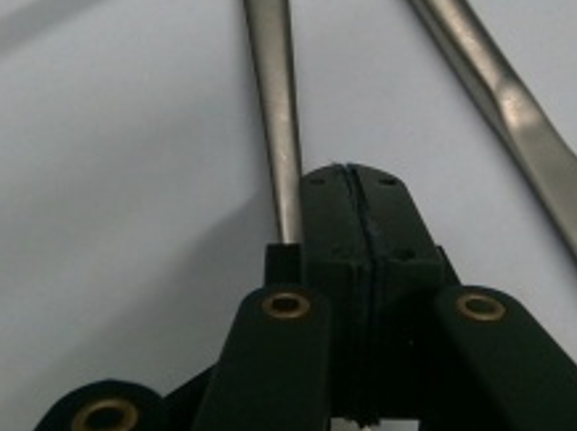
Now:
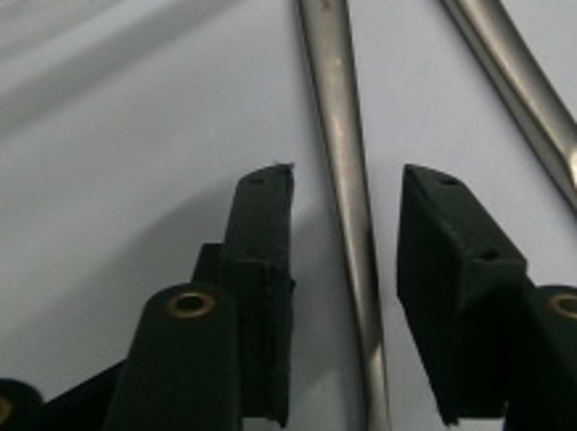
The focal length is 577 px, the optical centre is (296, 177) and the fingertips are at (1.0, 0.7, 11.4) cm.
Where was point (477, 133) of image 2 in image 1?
[409, 75]
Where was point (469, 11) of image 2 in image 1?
out of view
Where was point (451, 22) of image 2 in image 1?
out of view
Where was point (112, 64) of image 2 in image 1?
[56, 15]
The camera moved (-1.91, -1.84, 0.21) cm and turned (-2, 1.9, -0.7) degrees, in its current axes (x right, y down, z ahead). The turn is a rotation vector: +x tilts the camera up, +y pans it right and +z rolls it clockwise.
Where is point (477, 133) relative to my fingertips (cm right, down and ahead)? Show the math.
In image 1: (409, 75)
Lens distortion: small
With the camera's turn undone = (409, 75) rotated by (2, -1.9, 0.7) degrees = (391, 56)
Parallax in x = 391 - 477 = -86 px
Pixels from centre = 391 - 296 = 95 px
Depth = (focal length × move right - pixels from centre × move ahead) / parallax = (577 × (-1.91) - 95 × 0.21) / (-86) = (-1102.07 - 19.95) / (-86) = -1122.02 / (-86) = 13.0 cm
Right of the camera = (x - centre x) × depth / focal length = (477 - 296) × 13.0 / 577 = 4.1 cm
Down from the camera = (y - centre y) × depth / focal length = (133 - 177) × 13.0 / 577 = -1.0 cm
Offset = (right, down, depth) - fingertips = (4.1, -1.0, 13.0) - (1.0, 0.7, 11.4) = (3.1, -1.7, 1.6) cm
Between the fingers? no
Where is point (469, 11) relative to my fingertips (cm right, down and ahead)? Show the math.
In image 1: out of view, so can't triangulate
Depth by eye ≈ 14.2 cm
Right of the camera = (x - centre x) × depth / focal length = (469 - 296) × 14.2 / 577 = 4.3 cm
Down from the camera = (y - centre y) × depth / focal length = (11 - 177) × 14.2 / 577 = -4.1 cm
Offset = (right, down, depth) - fingertips = (4.3, -4.1, 14.2) - (1.0, 0.7, 11.4) = (3.3, -4.8, 2.8) cm
Between the fingers? no
